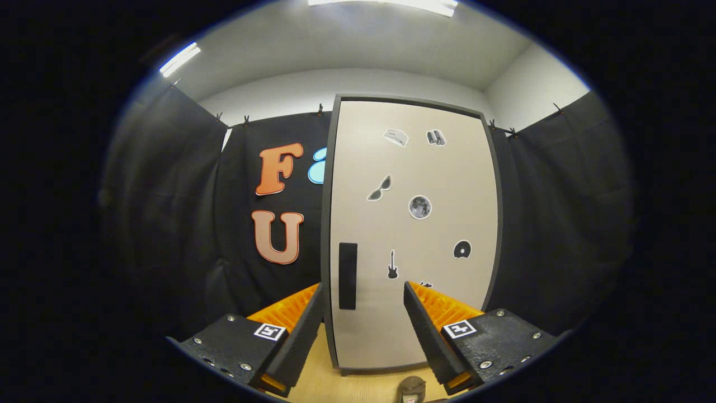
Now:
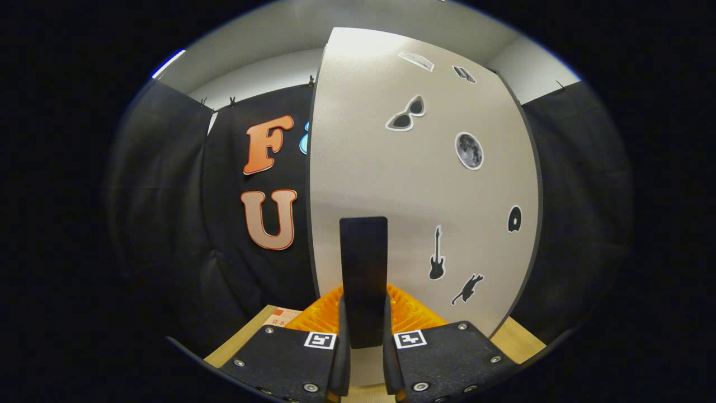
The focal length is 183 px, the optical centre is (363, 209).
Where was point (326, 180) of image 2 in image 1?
[336, 225]
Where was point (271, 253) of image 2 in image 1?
[276, 266]
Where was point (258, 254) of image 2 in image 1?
[263, 266]
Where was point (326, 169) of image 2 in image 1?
[337, 218]
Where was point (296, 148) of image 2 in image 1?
[304, 176]
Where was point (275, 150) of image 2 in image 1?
[286, 175]
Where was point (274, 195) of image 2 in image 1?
[283, 216]
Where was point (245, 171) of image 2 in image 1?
[257, 192]
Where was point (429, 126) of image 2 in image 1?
[402, 191]
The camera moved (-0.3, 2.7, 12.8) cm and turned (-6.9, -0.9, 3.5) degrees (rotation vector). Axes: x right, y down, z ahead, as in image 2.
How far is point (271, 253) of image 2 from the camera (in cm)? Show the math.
Same point in image 1: (276, 266)
Lens distortion: too large to triangulate
Estimated depth ≈ 72.1 cm
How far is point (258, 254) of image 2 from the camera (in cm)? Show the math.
Same point in image 1: (263, 266)
Lens distortion: too large to triangulate
Estimated depth ≈ 72.2 cm
